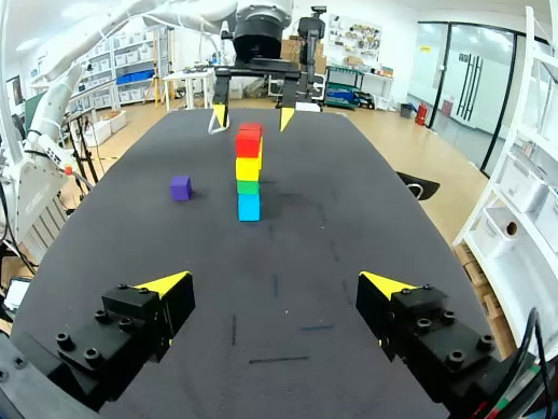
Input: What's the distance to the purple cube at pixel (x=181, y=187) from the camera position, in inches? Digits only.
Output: 13.6
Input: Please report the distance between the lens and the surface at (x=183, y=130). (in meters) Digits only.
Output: 0.601
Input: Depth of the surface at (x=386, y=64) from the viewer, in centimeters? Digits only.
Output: 396.4
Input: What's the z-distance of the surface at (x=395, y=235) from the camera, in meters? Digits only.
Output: 0.328
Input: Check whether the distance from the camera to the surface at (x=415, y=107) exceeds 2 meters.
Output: Yes
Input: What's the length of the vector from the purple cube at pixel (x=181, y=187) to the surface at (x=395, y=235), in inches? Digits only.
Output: 13.9
